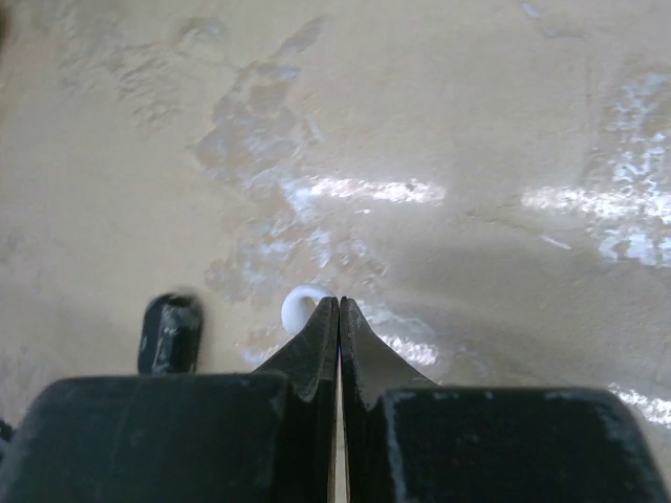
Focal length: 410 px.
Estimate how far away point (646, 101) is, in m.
0.153
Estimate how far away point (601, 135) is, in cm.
16.0
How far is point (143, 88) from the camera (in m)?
0.299
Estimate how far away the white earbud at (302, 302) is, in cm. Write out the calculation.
Physical span ≈ 2.0 cm
Opposite edges: (282, 325), (317, 286)
Span in the image = √((317 - 282)² + (325 - 286)²) = 52 px
Distance = focal length × physical span / span in the image = 410 × 2.0 / 52 = 15.8 cm
